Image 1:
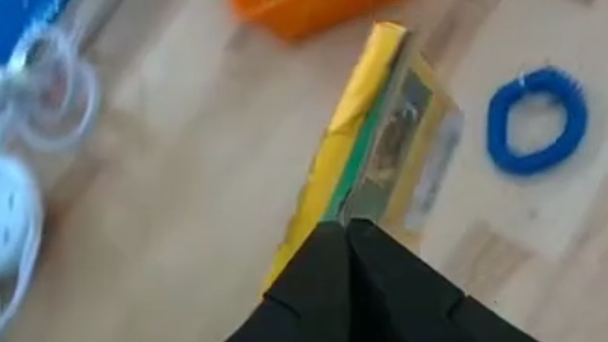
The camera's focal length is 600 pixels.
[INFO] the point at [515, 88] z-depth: 30.2 cm
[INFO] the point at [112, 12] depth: 39.5 cm
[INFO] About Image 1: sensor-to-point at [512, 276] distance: 28.4 cm
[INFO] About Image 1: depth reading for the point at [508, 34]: 32.0 cm
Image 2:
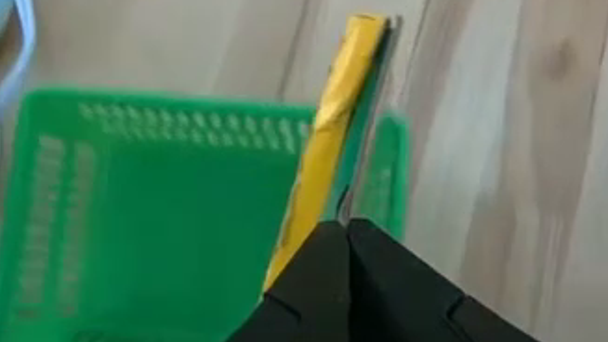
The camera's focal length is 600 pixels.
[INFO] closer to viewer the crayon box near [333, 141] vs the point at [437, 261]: the crayon box near [333, 141]
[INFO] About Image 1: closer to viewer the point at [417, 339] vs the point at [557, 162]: the point at [417, 339]
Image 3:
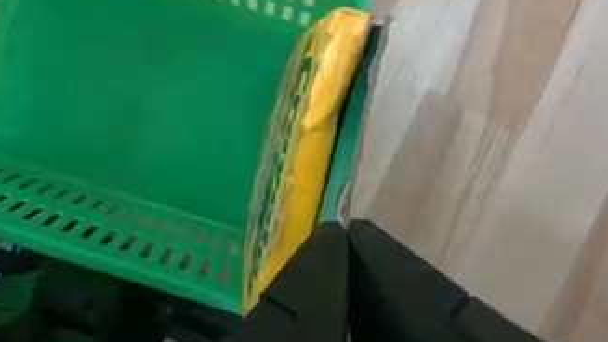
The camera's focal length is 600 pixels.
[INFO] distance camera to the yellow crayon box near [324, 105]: 11.7 cm
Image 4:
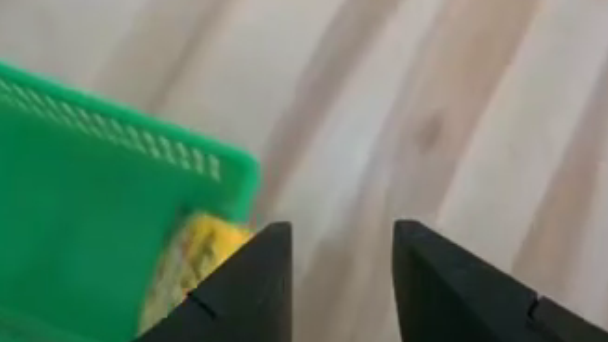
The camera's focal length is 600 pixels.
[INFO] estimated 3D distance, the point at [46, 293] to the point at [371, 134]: 16.6 cm
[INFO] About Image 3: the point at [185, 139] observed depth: 24.6 cm
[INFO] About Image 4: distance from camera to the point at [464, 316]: 7.6 cm
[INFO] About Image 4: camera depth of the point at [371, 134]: 29.2 cm
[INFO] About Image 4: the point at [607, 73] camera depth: 30.5 cm
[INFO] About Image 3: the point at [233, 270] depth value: 21.3 cm
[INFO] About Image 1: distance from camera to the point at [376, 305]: 8.0 cm
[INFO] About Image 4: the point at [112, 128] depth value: 24.7 cm
